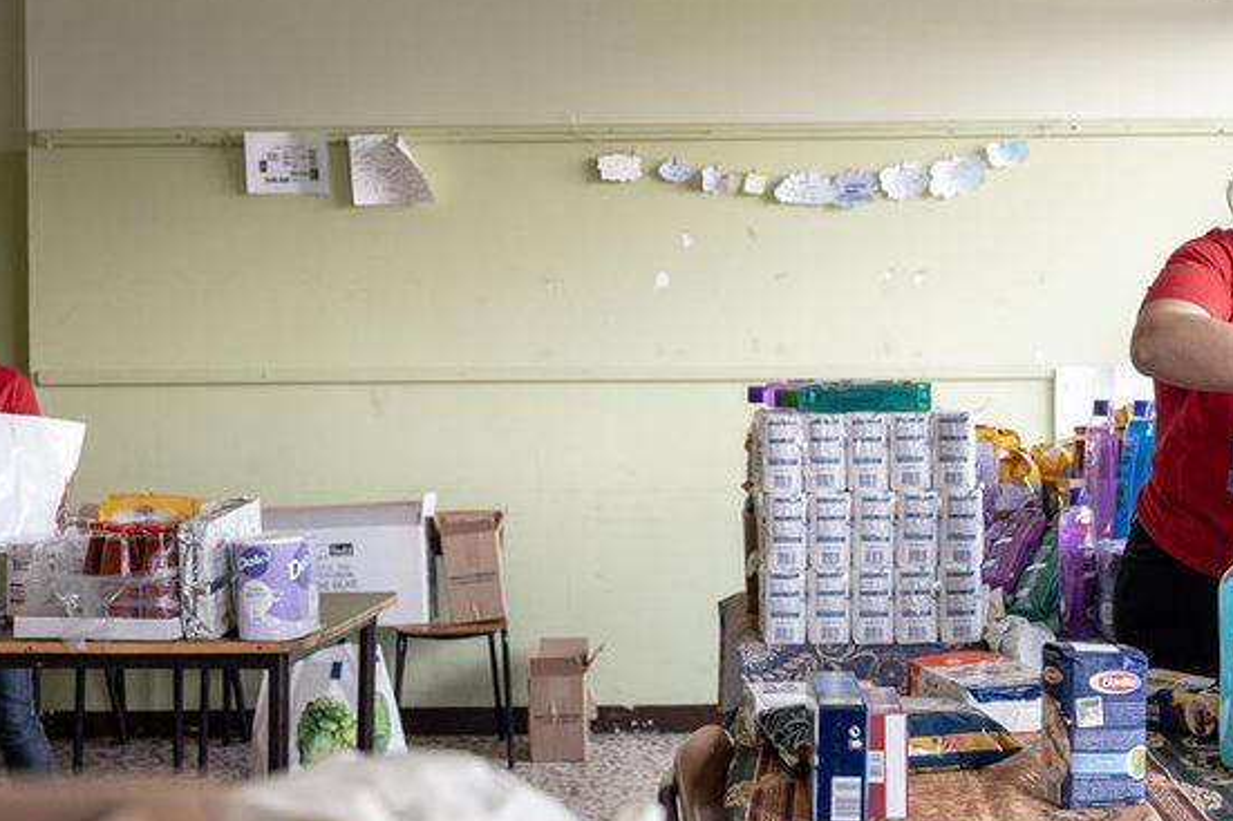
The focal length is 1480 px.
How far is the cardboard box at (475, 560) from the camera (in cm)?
476.2
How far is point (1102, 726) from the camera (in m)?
1.485
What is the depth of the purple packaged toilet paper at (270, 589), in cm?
285.2
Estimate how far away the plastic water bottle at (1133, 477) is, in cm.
278.7
